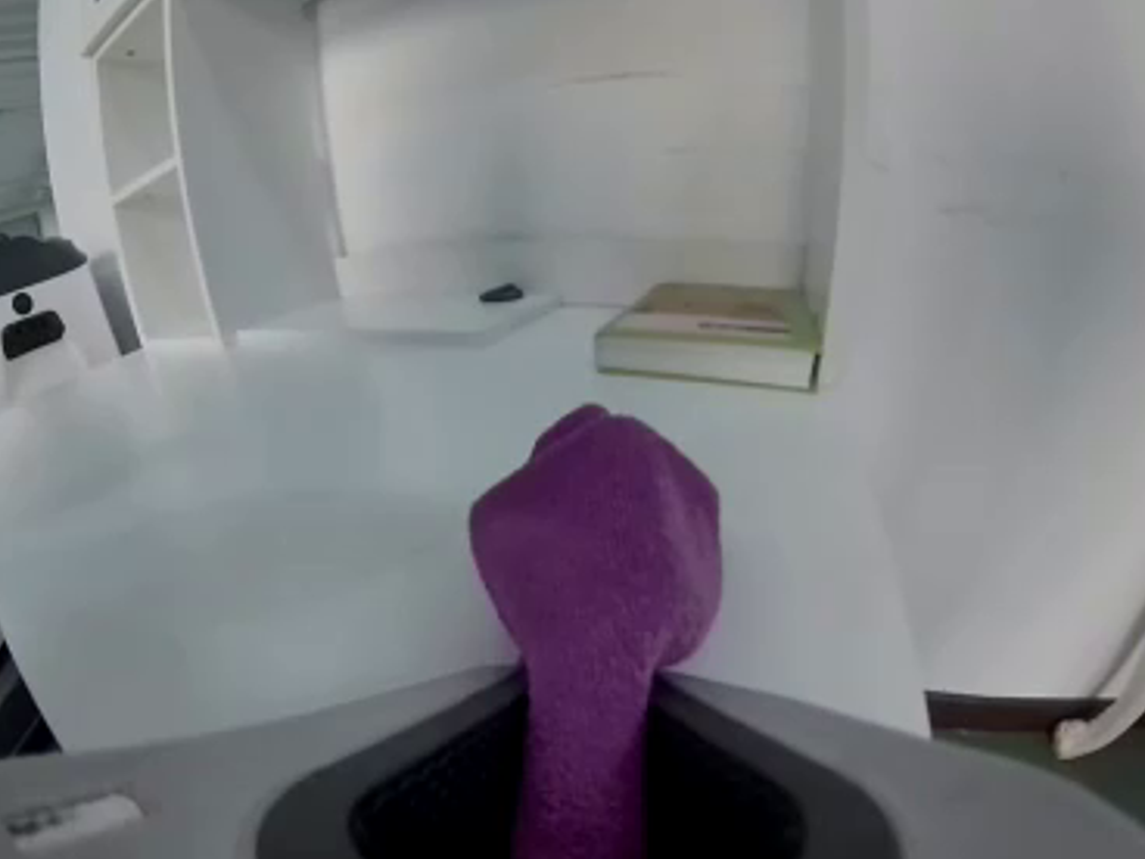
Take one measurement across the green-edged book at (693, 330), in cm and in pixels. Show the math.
True size ≈ 15.2 cm
Edges: (610, 323), (820, 343)
Size in pixels = √((820 - 610)² + (343 - 323)²) = 211 px
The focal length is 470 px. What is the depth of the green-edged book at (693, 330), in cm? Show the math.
Distance = focal length · true size / size in pixels = 470 · 15.2 / 211 = 33.9 cm
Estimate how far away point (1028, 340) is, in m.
0.432
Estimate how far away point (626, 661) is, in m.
0.093
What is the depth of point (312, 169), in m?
0.595
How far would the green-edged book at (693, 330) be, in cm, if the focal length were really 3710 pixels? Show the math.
Distance = focal length · true size / size in pixels = 3710 · 15.2 / 211 = 267.3 cm
